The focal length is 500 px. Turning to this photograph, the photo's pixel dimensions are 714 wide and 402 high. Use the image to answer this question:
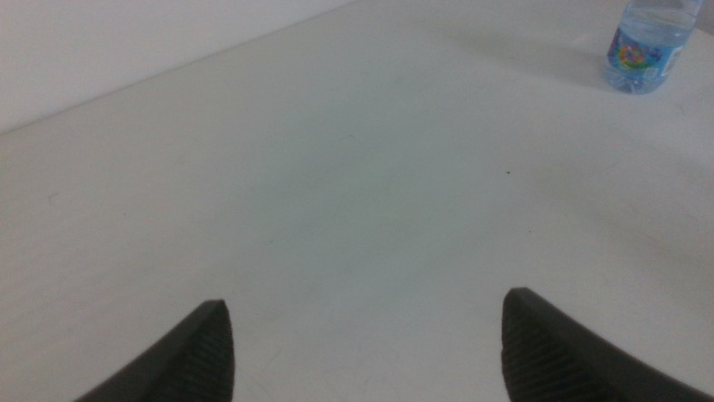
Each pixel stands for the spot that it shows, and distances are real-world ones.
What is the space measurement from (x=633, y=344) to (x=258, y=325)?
0.264 meters

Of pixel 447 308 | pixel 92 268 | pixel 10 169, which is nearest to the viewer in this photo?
pixel 447 308

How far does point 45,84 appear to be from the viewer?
0.524m

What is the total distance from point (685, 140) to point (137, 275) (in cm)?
50.7

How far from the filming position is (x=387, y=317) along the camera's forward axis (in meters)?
0.371

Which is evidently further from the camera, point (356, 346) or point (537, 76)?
point (537, 76)

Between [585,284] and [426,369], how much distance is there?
0.463ft

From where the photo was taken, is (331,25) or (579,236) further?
(331,25)

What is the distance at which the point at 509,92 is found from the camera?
1.784ft

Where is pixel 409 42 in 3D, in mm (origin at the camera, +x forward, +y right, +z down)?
(618, 65, -192)

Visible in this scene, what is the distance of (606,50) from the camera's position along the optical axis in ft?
1.930

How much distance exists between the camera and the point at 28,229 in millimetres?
442

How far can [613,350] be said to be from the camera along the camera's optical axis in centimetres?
8.7

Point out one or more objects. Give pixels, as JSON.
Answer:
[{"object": "water bottle", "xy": [645, 39]}]

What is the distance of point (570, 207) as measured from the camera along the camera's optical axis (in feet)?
1.425

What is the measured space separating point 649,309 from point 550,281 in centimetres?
6.9

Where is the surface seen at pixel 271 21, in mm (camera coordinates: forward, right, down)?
(632, -106, -223)

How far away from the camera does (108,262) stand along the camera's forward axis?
415 mm
